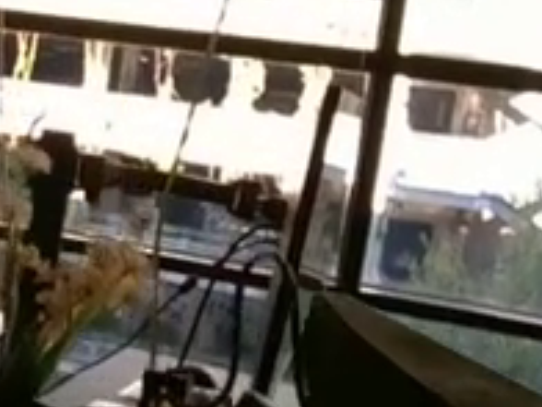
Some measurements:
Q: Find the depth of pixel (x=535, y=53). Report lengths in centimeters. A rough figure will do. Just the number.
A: 342
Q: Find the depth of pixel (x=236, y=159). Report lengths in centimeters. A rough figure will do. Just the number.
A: 345
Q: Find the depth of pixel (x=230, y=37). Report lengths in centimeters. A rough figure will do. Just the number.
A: 341
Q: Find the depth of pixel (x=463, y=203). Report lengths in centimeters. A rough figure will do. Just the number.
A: 348
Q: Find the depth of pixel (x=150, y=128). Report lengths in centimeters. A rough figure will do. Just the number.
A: 343
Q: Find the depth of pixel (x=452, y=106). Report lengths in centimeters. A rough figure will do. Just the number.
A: 344
